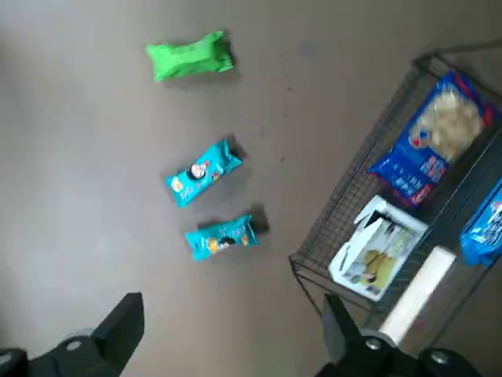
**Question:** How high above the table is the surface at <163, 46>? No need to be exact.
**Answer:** 19 millimetres.

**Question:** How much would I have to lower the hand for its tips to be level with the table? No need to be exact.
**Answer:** 384 millimetres.

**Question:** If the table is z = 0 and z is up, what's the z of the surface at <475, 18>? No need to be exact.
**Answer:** 0 millimetres.

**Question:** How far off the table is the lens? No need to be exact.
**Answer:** 525 millimetres.

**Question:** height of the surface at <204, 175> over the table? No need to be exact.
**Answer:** 34 millimetres.

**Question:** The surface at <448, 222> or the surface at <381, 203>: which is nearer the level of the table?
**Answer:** The surface at <448, 222>.

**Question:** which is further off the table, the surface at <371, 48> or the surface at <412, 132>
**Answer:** The surface at <412, 132>.

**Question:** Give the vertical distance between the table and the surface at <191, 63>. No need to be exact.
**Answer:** 32 millimetres.

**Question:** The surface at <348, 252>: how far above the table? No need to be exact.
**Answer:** 46 millimetres.

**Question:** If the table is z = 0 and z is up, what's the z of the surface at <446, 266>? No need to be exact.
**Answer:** 200 millimetres.

